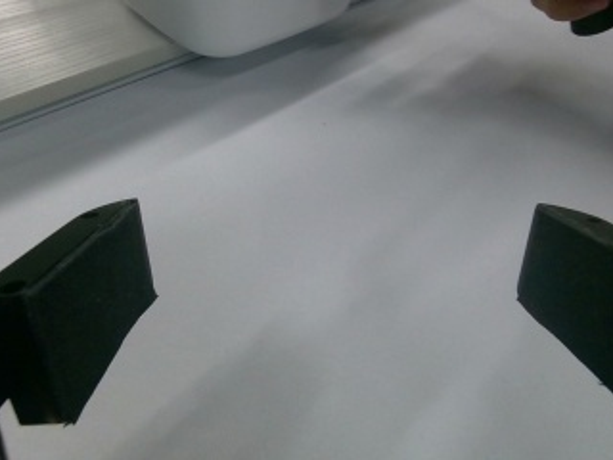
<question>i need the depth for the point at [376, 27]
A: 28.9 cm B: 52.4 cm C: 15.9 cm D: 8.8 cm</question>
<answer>A</answer>
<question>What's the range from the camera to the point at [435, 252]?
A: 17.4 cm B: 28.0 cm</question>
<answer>A</answer>
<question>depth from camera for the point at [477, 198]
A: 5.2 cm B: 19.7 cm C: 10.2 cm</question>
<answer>B</answer>
